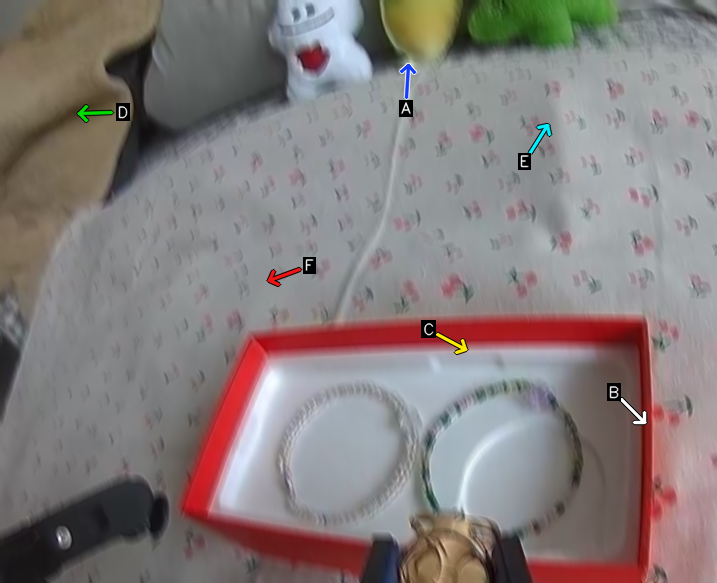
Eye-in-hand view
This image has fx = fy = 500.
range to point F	349 mm
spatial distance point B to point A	512 mm
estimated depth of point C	195 mm
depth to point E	319 mm
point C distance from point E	207 mm
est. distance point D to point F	664 mm
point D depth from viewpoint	738 mm
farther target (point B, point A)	point A
